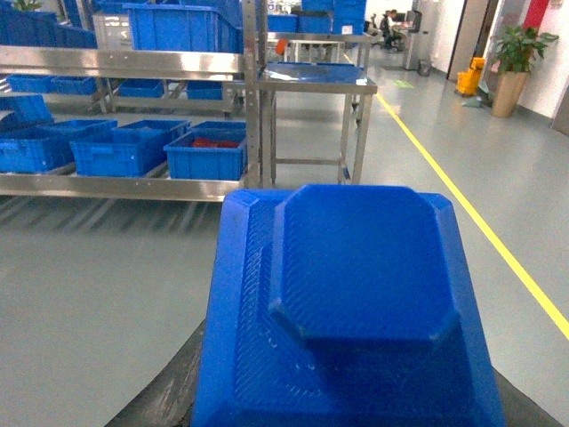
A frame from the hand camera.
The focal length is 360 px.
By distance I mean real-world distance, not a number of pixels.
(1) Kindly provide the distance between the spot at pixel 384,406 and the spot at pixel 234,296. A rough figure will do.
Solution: Roughly 3 centimetres.
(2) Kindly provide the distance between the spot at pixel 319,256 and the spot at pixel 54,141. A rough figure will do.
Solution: Roughly 212 centimetres.
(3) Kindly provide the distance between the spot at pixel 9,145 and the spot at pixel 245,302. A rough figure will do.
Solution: Roughly 214 centimetres.
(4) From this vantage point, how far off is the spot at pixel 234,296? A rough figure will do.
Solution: Roughly 7 centimetres.
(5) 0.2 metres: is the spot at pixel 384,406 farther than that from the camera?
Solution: No.
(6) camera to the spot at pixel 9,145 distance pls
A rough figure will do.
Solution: Roughly 169 centimetres.
